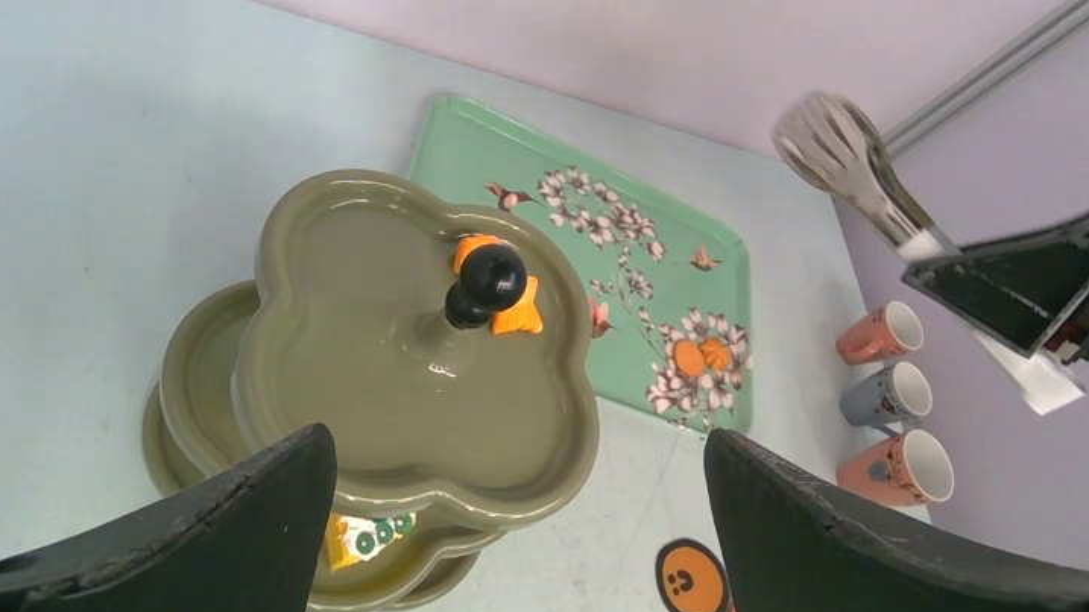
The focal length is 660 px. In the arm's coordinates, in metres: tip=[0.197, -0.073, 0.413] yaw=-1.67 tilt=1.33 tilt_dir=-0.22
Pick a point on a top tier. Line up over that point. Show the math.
Top tier: at (454, 403)
Going straight down, the gripper lands at: (289, 594)
Offset right in the image ≈ 0.039 m
Offset up in the image ≈ 0.071 m
Image right, in the arm's axes = (cos(yaw), sin(yaw)) = (cos(-1.67), sin(-1.67)) = (-0.099, -0.995)
Image up, in the arm's axes = (-sin(yaw), cos(yaw)) = (0.995, -0.099)
Move = offset right * image right + offset up * image up = 0.039 * (-0.099, -0.995) + 0.071 * (0.995, -0.099) = (0.067, -0.046) m
New position = tip + move = (0.197, -0.073) + (0.067, -0.046) = (0.264, -0.119) m
Distance to move = sqrt(0.067^2 + (-0.046)^2) = 0.081 m
Lined up already (within 0.02 m)? 0.081 >= 0.02, so no
